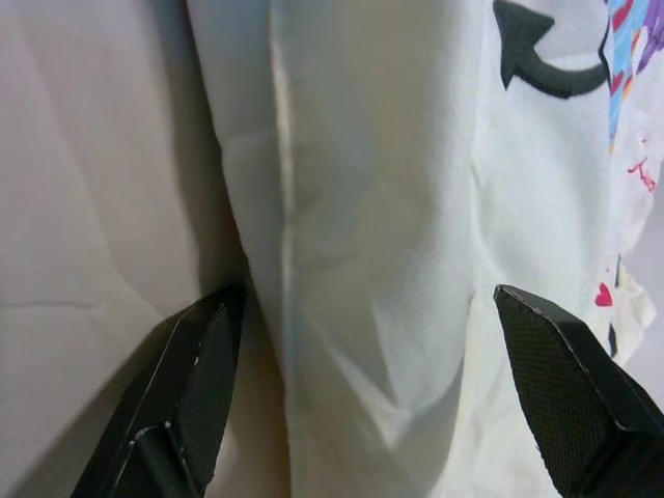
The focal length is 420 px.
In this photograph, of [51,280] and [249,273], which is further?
[249,273]

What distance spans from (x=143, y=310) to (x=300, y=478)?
2.30 inches

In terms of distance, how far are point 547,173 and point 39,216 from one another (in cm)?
13.1

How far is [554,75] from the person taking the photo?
0.408 ft

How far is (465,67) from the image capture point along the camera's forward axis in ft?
0.231

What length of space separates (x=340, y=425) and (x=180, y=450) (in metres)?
0.039

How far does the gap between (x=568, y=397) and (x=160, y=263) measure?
0.273 feet

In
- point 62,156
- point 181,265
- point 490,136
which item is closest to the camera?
point 62,156

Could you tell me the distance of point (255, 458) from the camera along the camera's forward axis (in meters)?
0.107

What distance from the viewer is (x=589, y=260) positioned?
0.156 metres

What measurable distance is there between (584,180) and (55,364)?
15.5 centimetres

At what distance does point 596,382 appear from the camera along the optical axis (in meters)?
0.071

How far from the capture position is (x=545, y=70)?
12.2 centimetres

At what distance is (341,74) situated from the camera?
71 mm

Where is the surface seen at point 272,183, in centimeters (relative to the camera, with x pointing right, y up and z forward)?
(-1.1, 1.2, 8.1)

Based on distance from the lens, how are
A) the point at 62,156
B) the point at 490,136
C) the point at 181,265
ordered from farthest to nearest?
the point at 490,136 > the point at 181,265 > the point at 62,156

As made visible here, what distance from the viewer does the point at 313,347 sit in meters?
0.090

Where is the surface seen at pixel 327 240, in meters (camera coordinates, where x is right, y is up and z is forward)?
(-0.001, 0.001, 0.083)

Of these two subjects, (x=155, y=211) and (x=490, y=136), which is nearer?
(x=155, y=211)

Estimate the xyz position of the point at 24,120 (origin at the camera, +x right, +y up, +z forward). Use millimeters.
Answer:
(-47, 19, 64)

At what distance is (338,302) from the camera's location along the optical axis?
8.6cm

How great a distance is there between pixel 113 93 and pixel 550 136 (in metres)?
0.119
